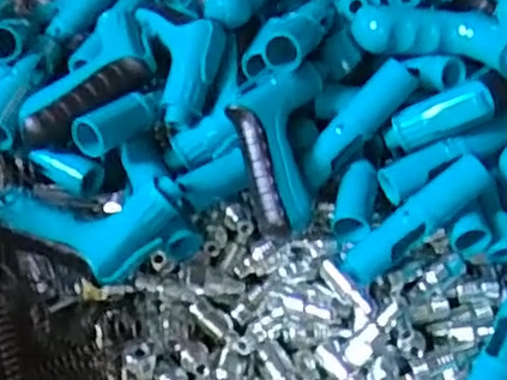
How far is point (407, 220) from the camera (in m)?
0.550
